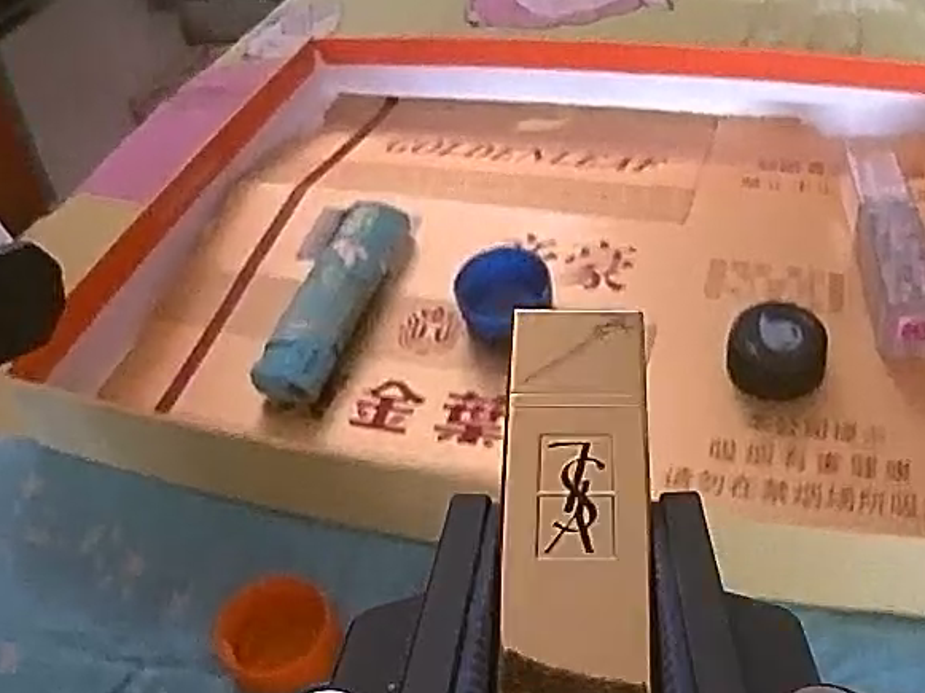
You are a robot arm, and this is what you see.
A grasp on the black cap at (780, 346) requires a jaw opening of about 2.9cm.
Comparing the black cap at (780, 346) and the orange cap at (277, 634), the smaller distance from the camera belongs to the orange cap.
